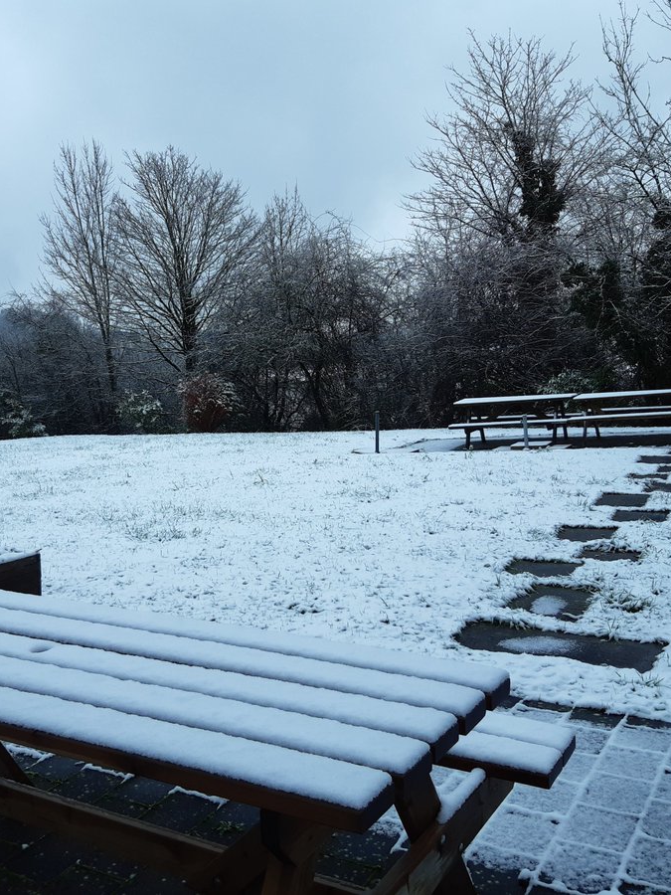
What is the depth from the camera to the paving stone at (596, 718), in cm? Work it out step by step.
Edge pixels: (571, 710), (619, 723)
Actual size across the view ≈ 18.0 cm
Apparent size = √((619 − 571)² + (723 − 710)²) = 50 px
Focal length ≈ 820 px
Depth = focal length × actual size ÷ apparent size = 820 × 18.0 ÷ 50 = 295.2 cm
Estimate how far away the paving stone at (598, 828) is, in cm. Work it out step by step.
Edge pixels: (563, 823), (633, 833)
Actual size across the view ≈ 19.1 cm
Apparent size = √((633 − 563)² + (833 − 823)²) = 71 px
Depth = focal length × actual size ÷ apparent size = 820 × 19.1 ÷ 71 = 220.6 cm
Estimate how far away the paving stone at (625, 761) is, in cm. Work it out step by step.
Edge pixels: (598, 760), (659, 768)
Actual size across the view ≈ 19.3 cm
Apparent size = √((659 − 598)² + (768 − 760)²) = 62 px
Depth = focal length × actual size ÷ apparent size = 820 × 19.3 ÷ 62 = 255.3 cm
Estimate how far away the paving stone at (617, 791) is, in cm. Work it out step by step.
Edge pixels: (585, 791), (645, 802)
Actual size across the view ≈ 18.1 cm
Apparent size = √((645 − 585)² + (802 − 791)²) = 61 px
Depth = focal length × actual size ÷ apparent size = 820 × 18.1 ÷ 61 = 243.3 cm
